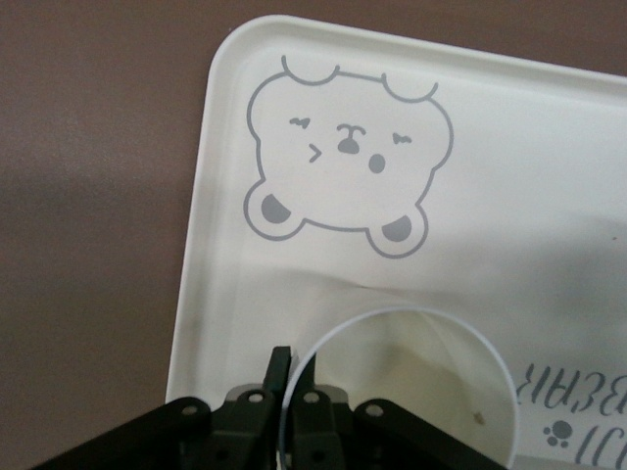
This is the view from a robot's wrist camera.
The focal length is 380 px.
- Of the spot at (x=113, y=344) and the spot at (x=472, y=376), which one is farther from the camera?
(A) the spot at (x=113, y=344)
(B) the spot at (x=472, y=376)
- (A)
- how far away is the spot at (x=612, y=127) from the camera in this shot
(A) 10cm
(B) 3cm
(C) 19cm
(D) 5cm
- (C)
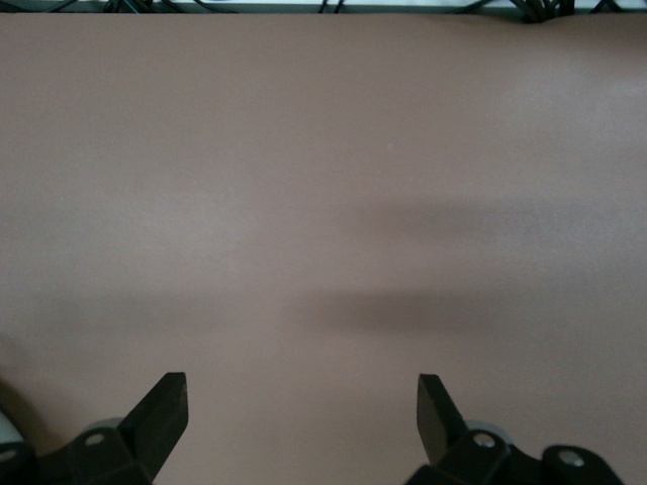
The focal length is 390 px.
- how far away is the spot at (x=143, y=137) from the camera in this shot
(A) 35cm
(B) 56cm
(C) 22cm
(D) 14cm
- (A)
